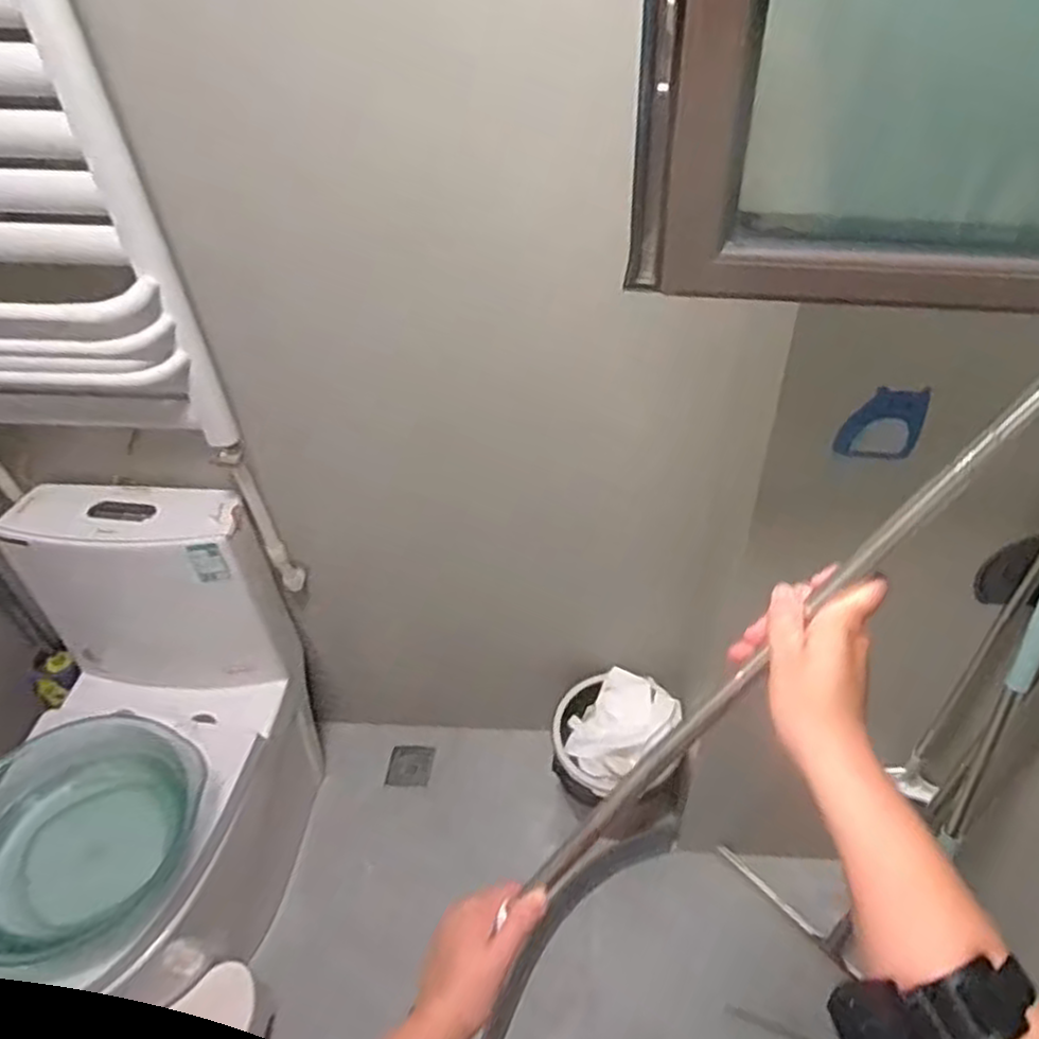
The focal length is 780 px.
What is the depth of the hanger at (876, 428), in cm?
83.1
